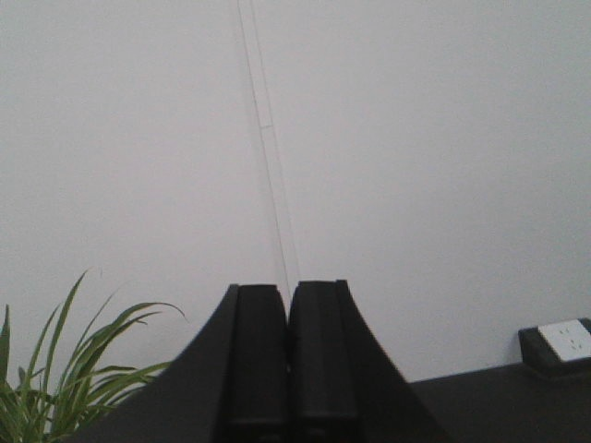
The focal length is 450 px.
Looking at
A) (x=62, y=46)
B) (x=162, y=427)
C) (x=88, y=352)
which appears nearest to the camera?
(x=162, y=427)

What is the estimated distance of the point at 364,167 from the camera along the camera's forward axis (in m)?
0.923

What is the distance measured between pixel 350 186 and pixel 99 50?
560mm

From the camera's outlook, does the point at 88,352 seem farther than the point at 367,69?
No

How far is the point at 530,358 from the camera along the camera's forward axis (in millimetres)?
899

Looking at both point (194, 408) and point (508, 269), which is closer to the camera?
point (194, 408)

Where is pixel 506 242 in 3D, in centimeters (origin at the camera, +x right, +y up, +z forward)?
(44.9, -8.2, 93.8)

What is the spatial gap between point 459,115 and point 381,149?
17.2 centimetres

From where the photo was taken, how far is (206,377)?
79mm

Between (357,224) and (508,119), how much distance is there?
374mm

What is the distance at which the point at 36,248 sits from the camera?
2.924 feet

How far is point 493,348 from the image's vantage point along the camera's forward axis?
94.4 cm

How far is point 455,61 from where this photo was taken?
0.927m

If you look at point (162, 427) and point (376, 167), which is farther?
point (376, 167)

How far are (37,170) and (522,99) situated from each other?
38.32 inches

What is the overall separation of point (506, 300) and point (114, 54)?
3.034 ft

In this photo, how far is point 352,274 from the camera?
36.36 inches

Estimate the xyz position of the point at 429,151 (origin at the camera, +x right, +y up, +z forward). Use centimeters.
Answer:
(29.1, 10.3, 92.8)

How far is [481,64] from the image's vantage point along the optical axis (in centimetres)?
93.0

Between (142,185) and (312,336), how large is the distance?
859 mm

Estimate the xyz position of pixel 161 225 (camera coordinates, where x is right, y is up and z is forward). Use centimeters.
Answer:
(-24.9, -4.6, 90.3)

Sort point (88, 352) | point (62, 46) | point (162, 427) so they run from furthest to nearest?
point (62, 46)
point (88, 352)
point (162, 427)

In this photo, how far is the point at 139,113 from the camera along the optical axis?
0.894 m
